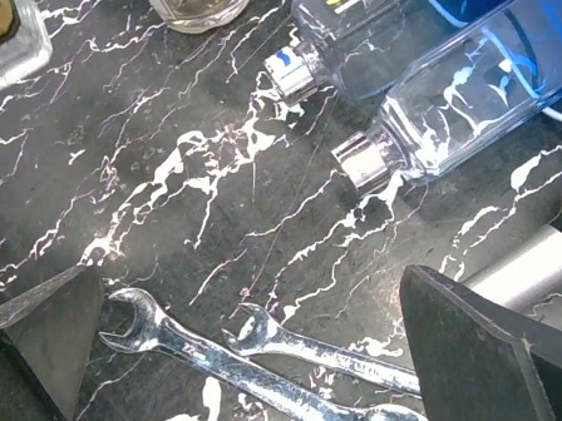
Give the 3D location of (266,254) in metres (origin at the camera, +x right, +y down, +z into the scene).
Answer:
(-0.010, 0.029, 0.360)

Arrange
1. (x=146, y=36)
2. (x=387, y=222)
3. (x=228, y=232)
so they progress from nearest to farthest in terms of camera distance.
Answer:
1. (x=387, y=222)
2. (x=228, y=232)
3. (x=146, y=36)

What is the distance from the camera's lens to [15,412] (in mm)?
95

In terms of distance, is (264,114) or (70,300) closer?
(70,300)

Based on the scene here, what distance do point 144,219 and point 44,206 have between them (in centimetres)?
9.0

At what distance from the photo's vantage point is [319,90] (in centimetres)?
39.3

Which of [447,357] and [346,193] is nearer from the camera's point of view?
[447,357]

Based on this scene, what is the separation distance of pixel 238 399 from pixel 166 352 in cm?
5.6

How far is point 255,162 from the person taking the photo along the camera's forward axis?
1.265ft

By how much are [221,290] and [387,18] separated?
197mm

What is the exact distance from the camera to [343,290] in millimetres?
340

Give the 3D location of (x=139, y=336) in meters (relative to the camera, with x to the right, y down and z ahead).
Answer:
(-0.092, 0.082, 0.350)

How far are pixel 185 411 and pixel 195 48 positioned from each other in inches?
10.79

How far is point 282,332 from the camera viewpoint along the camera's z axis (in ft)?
1.10

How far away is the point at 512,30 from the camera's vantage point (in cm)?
28.8

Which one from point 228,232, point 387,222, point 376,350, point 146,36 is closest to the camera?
point 376,350

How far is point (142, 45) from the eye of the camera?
1.471ft

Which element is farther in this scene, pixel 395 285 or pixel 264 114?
pixel 264 114

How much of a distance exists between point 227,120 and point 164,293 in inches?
5.28

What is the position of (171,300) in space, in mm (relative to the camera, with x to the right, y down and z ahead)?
(-74, 60, 364)

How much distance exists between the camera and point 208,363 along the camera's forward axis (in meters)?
0.34

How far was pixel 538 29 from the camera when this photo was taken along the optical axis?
0.29 metres

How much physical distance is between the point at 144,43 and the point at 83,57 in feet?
0.19
